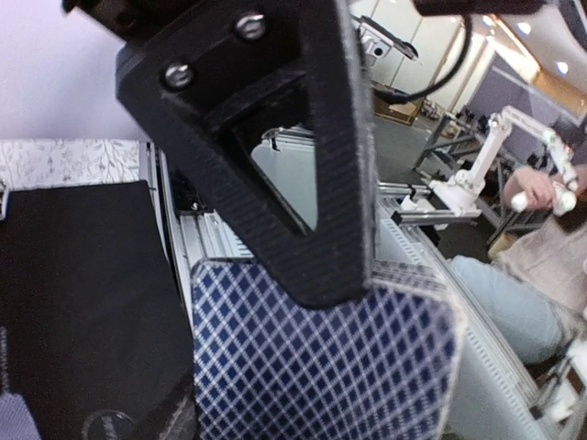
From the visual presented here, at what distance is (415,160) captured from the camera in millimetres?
3498

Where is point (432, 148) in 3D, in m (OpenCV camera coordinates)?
(1.683, -0.811, 3.406)

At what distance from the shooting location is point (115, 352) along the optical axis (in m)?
0.29

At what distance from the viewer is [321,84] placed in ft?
0.19

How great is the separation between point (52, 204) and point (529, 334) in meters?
1.07

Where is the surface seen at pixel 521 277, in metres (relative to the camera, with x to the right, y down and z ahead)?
(0.647, 0.172, 0.703)

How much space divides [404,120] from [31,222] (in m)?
5.02

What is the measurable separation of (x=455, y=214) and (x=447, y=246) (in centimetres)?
163.7

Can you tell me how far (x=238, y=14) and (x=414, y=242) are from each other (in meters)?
0.70

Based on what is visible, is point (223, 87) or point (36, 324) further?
point (36, 324)

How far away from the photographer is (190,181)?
0.07 m

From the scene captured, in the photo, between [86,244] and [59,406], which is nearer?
[59,406]

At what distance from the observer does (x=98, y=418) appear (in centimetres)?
23.0

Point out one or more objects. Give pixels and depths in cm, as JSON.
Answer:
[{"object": "blue-backed card", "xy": [321, 367], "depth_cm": 5.6}]

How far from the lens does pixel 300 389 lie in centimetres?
5.7

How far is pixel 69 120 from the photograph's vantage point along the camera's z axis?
567 millimetres

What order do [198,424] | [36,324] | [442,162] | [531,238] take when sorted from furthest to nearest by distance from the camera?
[442,162]
[531,238]
[36,324]
[198,424]

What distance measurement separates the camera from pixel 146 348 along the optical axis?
1.034 ft
